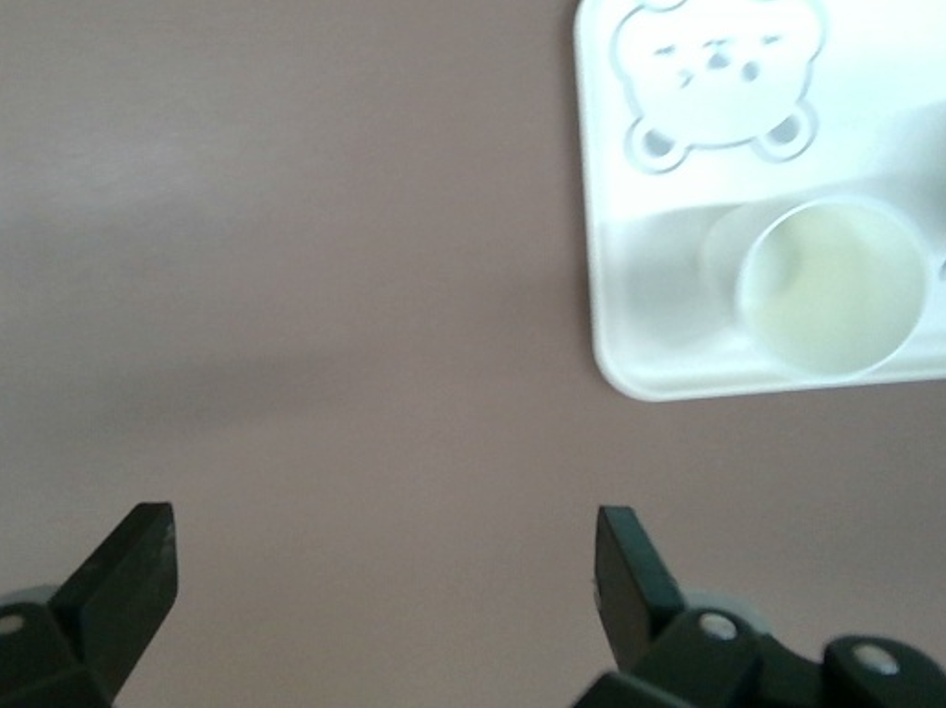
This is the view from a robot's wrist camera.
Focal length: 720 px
Prompt: If the tray at [832, 63] gets towed away from the middle of the image, which side goes first, right or left?
Response: right

Prompt: With x increasing rightward, is the step dx from the image centre to the tray at [832, 63] positive?
Response: yes

Prompt: Relative to the cup, is the camera's pointing error a rightward one?
Response: no

Prompt: Which way should I slide the crop box to centre the cup, left or right?
Response: right

